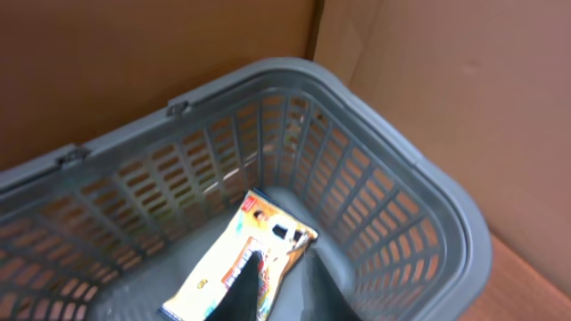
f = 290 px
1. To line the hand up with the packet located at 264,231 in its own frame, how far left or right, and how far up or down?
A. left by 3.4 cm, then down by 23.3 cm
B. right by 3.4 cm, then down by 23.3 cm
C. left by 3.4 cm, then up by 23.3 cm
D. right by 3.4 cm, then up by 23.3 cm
A.
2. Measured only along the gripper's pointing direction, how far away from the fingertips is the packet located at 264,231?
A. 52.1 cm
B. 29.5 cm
B.
